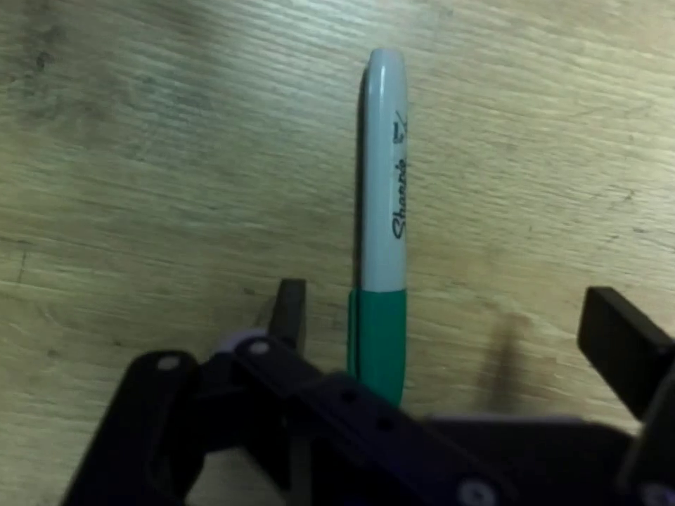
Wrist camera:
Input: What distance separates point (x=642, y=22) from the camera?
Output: roughly 0.211 metres
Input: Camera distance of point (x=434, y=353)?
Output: roughly 0.214 metres
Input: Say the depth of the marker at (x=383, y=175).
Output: roughly 0.185 metres
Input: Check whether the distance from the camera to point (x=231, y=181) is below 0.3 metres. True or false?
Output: true
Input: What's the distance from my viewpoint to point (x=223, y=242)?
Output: roughly 0.197 metres
